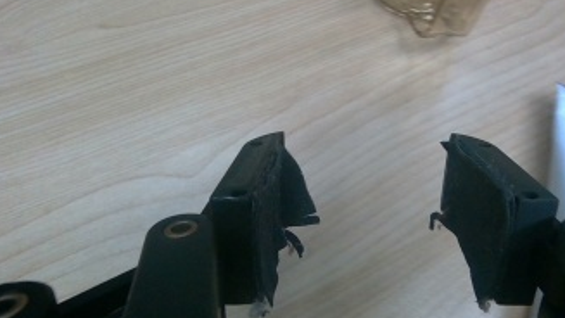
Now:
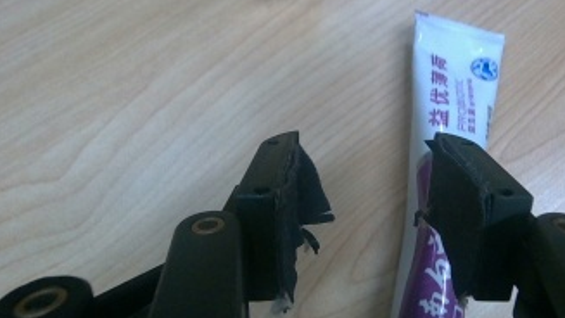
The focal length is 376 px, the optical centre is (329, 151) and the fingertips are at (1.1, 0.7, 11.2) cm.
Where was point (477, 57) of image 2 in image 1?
out of view
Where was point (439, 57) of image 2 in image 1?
out of view
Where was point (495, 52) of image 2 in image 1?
out of view
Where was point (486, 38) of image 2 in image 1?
out of view
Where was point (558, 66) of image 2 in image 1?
out of view
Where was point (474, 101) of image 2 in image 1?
out of view
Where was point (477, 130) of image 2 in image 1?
out of view
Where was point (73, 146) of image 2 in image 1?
[211, 149]
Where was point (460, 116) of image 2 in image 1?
out of view
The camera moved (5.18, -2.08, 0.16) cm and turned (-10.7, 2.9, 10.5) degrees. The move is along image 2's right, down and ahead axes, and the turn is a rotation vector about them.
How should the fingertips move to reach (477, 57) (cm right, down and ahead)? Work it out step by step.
In image 1: out of view, so can't triangulate
Depth ≈ 17.4 cm
Right of the camera = (x - centre x) * depth / focal length = (477 - 329) * 17.4 / 376 = 6.8 cm
Down from the camera = (y - centre y) * depth / focal length = (57 - 151) * 17.4 / 376 = -4.3 cm
Offset = (right, down, depth) - fingertips = (6.8, -4.3, 17.4) - (1.1, 0.7, 11.2) = (5.7, -5.0, 6.2) cm
Between the fingers? no
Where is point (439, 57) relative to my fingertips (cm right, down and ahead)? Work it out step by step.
In image 1: out of view, so can't triangulate
Depth ≈ 17.1 cm
Right of the camera = (x - centre x) * depth / focal length = (439 - 329) * 17.1 / 376 = 5.0 cm
Down from the camera = (y - centre y) * depth / focal length = (57 - 151) * 17.1 / 376 = -4.3 cm
Offset = (right, down, depth) - fingertips = (5.0, -4.3, 17.1) - (1.1, 0.7, 11.2) = (3.9, -5.0, 5.9) cm
Between the fingers? no
